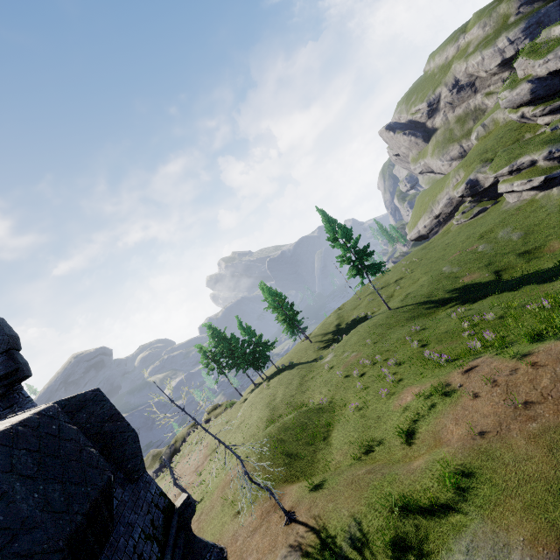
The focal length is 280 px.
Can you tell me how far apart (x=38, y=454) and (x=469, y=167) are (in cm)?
6096

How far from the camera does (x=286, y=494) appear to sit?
1451 centimetres

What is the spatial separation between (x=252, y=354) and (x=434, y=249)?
3325cm

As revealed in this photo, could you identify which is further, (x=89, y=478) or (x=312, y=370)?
(x=312, y=370)

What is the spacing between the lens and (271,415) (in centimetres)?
2803

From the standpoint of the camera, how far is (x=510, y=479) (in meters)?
8.76

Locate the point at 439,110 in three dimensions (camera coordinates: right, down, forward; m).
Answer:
(36.61, -38.81, 64.19)

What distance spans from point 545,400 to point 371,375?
1259cm

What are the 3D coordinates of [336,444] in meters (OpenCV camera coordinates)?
(3.50, 10.18, 17.38)

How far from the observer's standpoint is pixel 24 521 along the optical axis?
2.54 metres

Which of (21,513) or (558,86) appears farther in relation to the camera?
(558,86)

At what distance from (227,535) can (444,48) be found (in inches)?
3667

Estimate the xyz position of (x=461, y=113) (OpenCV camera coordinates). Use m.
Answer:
(39.39, -36.17, 60.75)

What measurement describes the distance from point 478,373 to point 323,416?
11.4 meters

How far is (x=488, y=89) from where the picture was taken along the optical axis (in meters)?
56.0

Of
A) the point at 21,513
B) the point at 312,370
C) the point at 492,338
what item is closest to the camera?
the point at 21,513

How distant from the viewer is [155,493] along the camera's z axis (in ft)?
18.6

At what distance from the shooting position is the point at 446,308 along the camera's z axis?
91.6 feet

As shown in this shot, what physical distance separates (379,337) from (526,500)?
2044 cm

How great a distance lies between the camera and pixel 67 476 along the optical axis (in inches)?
124

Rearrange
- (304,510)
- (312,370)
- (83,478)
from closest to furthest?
(83,478)
(304,510)
(312,370)

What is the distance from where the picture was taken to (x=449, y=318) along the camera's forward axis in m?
24.1

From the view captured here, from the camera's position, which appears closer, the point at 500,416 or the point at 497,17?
the point at 500,416
